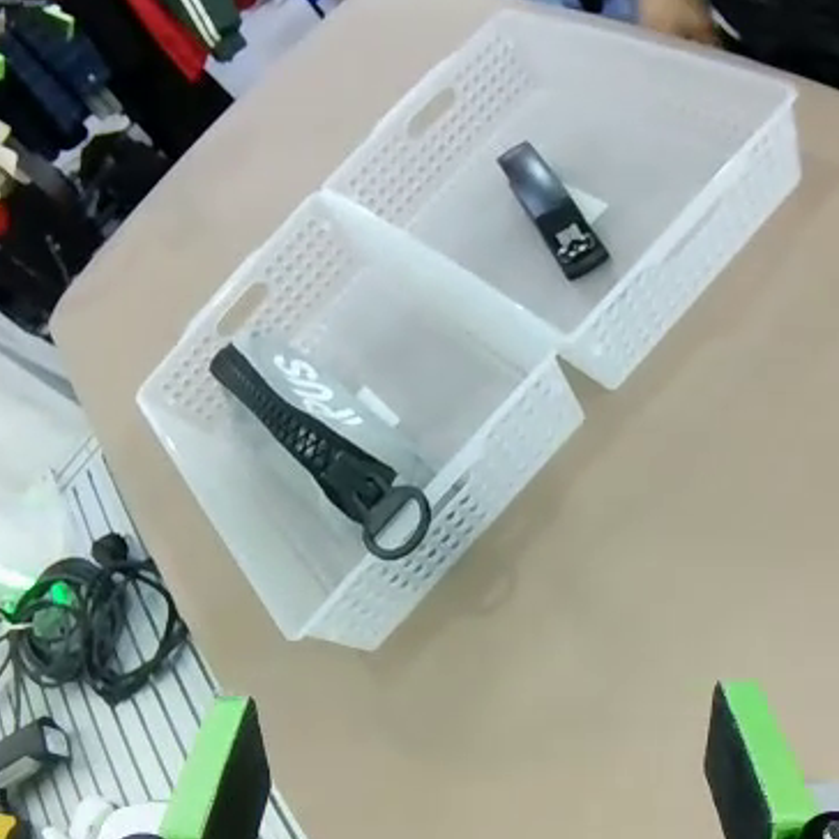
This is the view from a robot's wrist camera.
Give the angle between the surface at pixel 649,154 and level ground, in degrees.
About 1°
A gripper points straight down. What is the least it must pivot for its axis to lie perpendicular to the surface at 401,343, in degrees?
About 1°
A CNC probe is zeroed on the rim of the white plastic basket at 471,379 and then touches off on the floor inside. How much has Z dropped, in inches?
About 2.8 in
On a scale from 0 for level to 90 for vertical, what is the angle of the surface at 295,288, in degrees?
About 82°
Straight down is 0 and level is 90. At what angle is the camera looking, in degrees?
About 44°
